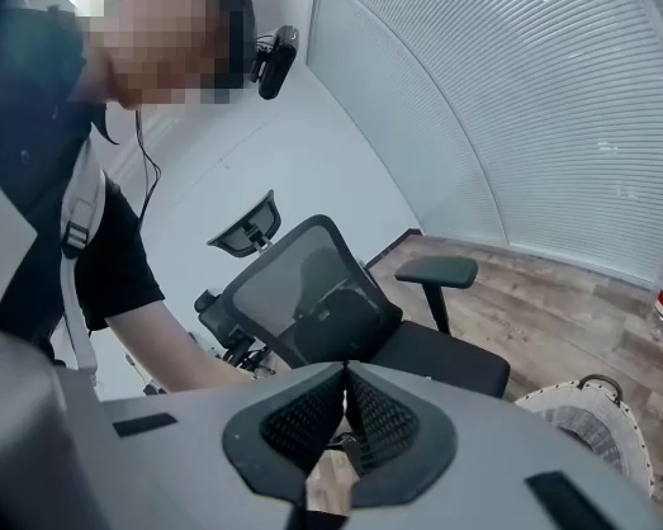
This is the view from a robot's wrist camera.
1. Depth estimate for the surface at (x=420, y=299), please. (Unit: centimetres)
Roughly 141.0 cm from the viewpoint.
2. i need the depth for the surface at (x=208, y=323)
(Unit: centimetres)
Roughly 208.3 cm.
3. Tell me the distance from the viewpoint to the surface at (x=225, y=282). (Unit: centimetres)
Roughly 222.0 cm.
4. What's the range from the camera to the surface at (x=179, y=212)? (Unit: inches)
I'd say 77.6 in.
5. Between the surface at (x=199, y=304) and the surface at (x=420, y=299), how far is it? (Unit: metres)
I get 2.445 m.
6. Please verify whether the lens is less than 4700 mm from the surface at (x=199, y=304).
Yes
